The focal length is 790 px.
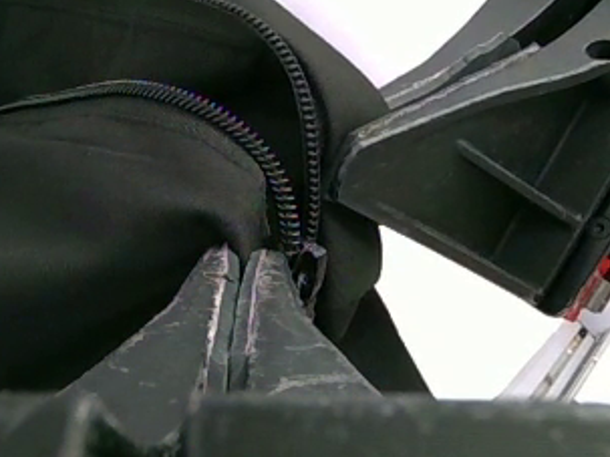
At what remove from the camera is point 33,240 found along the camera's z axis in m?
0.176

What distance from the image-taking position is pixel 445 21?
813 millimetres

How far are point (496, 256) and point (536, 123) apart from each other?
0.036 m

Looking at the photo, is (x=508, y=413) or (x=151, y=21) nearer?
(x=508, y=413)

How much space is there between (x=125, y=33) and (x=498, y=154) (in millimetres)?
95

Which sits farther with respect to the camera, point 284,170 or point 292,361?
point 284,170

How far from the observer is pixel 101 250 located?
0.557 ft

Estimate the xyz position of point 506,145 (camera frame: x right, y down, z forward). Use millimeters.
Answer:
(48, -20, 191)

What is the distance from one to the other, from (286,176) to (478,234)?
2.19 inches

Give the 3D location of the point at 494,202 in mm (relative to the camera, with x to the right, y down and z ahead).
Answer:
(47, -7, 197)

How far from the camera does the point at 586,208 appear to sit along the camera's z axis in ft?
0.661

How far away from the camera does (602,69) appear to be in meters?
0.185

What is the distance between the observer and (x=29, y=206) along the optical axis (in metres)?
0.181

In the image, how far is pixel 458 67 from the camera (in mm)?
185

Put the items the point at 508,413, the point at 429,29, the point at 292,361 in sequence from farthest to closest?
the point at 429,29 > the point at 292,361 > the point at 508,413

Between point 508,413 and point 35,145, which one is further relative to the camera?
point 35,145

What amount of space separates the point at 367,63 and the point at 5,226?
726mm

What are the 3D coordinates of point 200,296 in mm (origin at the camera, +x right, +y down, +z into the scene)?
(-15, 10, 115)

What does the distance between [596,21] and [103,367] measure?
0.511ft

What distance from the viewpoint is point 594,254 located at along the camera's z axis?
205 millimetres

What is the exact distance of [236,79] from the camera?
182 mm

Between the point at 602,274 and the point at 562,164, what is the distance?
32 millimetres

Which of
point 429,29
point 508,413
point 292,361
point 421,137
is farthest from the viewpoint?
point 429,29
